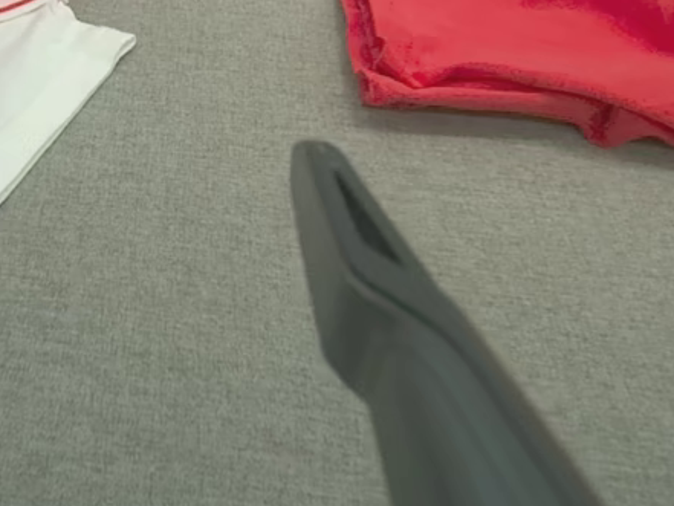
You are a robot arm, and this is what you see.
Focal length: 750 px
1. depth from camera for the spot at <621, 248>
11.2 inches
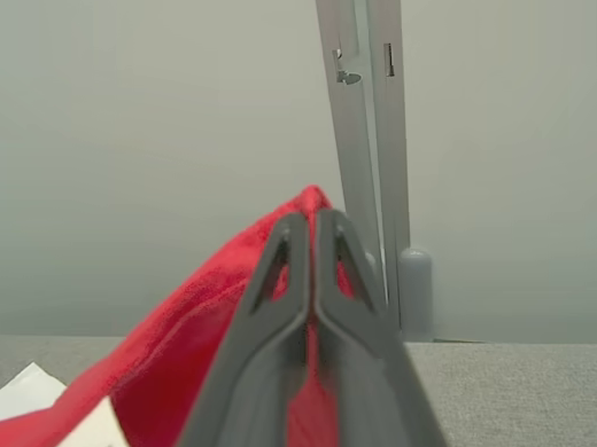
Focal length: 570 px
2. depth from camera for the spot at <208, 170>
27.1 inches
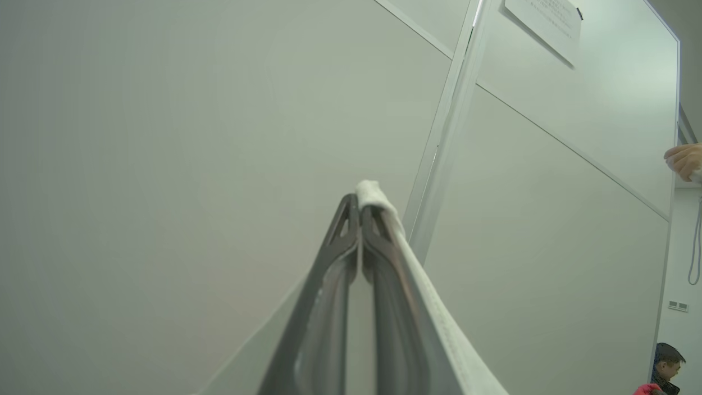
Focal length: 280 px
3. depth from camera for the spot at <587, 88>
26.7 inches
